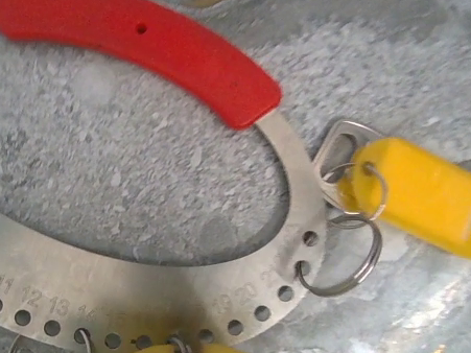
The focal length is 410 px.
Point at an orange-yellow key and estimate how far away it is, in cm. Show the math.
Position in the image: (426, 198)
Edge pixels: (412, 234), (444, 159)
Apparent size = sqrt((444 - 412)^2 + (234 - 159)^2) = 82 px
Physical size ≈ 2.2 cm
Depth = focal length * physical size / apparent size = 410 * 2.2 / 82 = 11.0 cm
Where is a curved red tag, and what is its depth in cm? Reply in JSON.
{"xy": [139, 42], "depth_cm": 10.8}
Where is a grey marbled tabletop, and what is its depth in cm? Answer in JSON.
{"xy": [426, 56], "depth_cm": 11.4}
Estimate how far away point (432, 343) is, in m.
0.114
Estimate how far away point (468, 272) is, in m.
0.114
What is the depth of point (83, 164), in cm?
11.3
